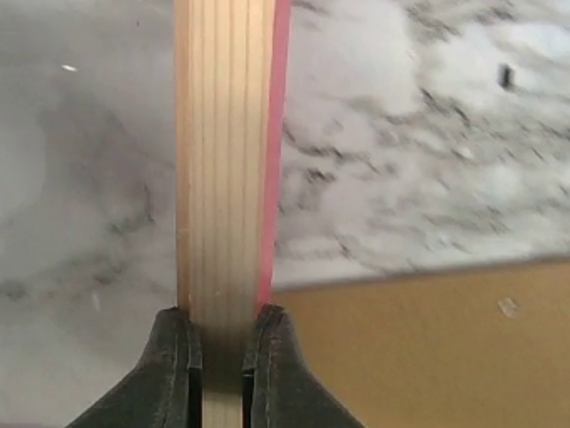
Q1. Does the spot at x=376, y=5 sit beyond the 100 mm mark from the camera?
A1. yes

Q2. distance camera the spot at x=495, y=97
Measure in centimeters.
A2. 16.3 cm

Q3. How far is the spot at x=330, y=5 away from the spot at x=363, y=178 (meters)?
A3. 0.045 m

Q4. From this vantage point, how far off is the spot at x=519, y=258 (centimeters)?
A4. 18.3 cm

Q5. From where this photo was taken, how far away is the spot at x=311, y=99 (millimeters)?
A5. 165 mm

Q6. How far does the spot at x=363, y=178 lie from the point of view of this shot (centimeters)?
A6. 17.5 cm

